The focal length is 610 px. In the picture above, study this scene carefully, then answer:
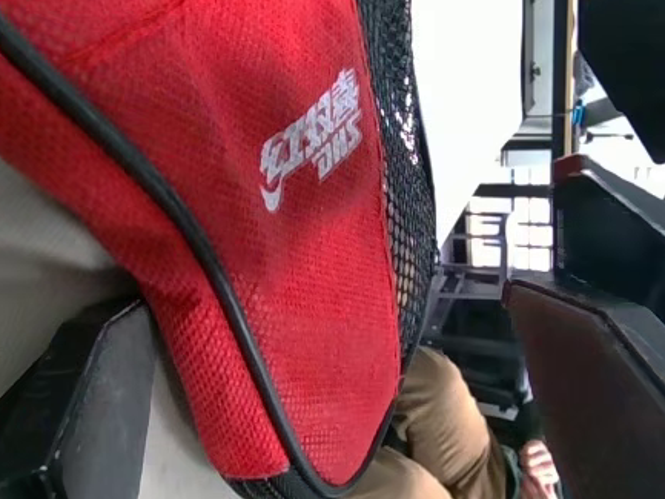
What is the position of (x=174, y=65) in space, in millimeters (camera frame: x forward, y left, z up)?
(75, 20, 23)

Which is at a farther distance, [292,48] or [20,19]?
[292,48]

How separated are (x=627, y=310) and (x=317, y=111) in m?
0.063

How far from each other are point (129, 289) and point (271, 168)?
0.100 ft

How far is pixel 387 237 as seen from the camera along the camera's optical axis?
164mm

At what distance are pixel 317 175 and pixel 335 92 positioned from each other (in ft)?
0.061

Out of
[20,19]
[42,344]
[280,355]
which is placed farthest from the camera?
[280,355]

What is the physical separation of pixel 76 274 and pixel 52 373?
0.016 metres

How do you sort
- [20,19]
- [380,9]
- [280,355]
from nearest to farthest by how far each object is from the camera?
[20,19] → [280,355] → [380,9]

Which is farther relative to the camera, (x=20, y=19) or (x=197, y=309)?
(x=197, y=309)

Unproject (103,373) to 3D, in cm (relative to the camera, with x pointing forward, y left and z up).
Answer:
(7.4, 2.9, -1.6)

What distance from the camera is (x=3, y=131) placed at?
0.064 m

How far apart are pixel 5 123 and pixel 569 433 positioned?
0.083 metres

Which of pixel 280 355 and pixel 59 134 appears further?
pixel 280 355

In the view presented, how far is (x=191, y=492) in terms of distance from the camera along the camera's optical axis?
11.4 cm

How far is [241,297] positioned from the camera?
0.096 meters

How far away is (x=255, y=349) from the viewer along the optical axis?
0.099 m

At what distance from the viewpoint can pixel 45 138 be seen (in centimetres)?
6.6

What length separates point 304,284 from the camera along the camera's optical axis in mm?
117

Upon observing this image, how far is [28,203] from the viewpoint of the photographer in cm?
7.4

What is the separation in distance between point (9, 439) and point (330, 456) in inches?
3.16

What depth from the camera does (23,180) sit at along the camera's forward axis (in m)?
0.073

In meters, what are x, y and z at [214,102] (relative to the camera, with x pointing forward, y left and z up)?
(0.083, 0.017, 0.021)
